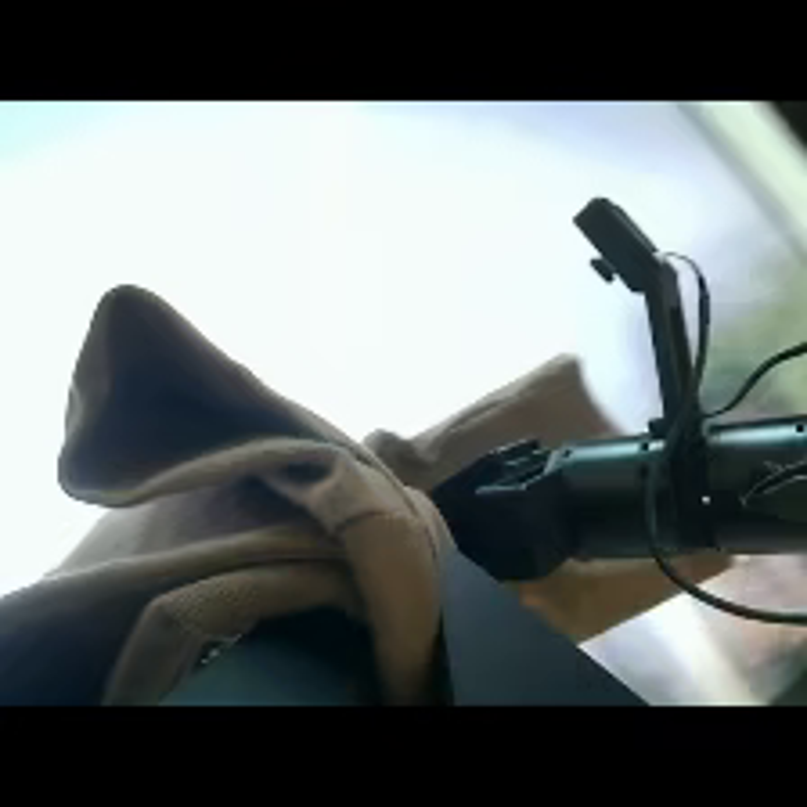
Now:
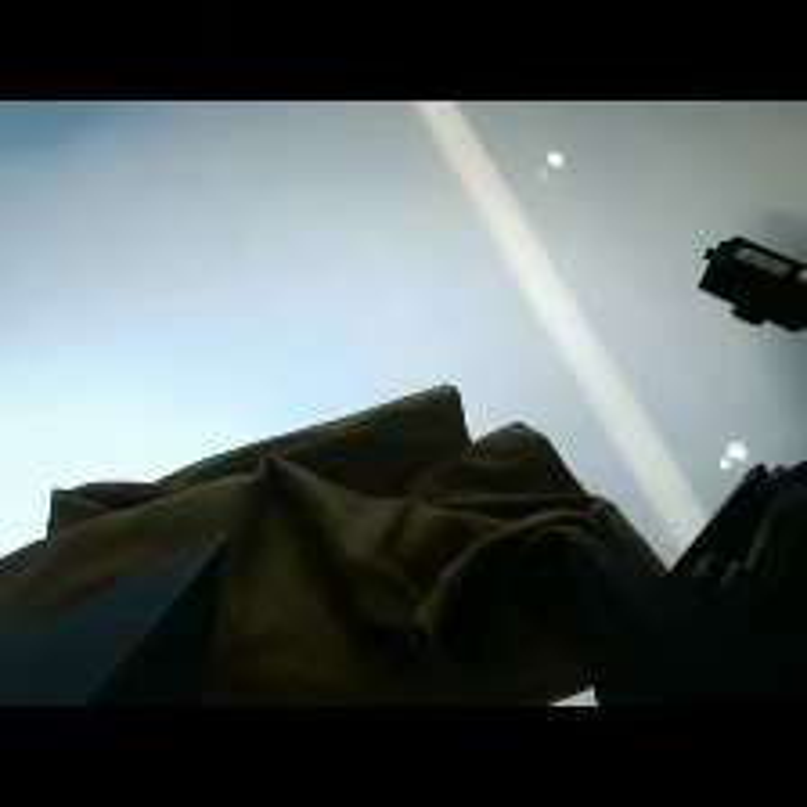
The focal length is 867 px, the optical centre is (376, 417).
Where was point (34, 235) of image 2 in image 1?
out of view
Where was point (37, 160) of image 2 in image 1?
out of view
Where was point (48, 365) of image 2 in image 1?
out of view
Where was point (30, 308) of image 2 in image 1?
out of view
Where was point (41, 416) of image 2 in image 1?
out of view
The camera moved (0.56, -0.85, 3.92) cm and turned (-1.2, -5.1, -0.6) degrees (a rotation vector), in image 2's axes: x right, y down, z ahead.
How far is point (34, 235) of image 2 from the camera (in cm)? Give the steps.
In image 1: out of view, so can't triangulate
Depth ~ 50.6 cm
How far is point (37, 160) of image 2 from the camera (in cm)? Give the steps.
In image 1: out of view, so can't triangulate
Depth ~ 52.7 cm
